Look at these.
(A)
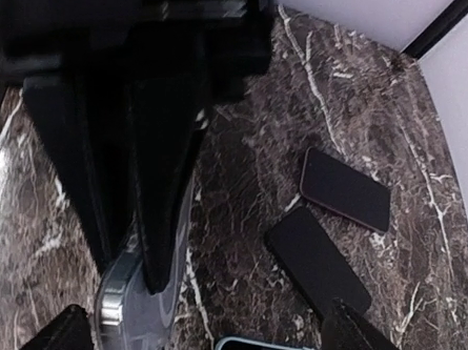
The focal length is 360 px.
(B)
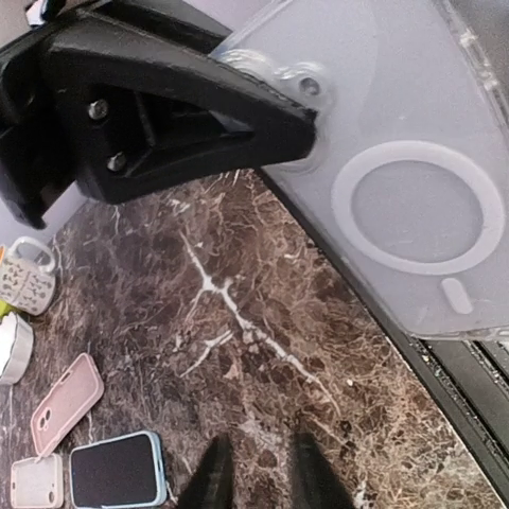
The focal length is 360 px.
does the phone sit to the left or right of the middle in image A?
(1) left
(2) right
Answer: 2
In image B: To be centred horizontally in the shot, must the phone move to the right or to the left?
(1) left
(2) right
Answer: 2
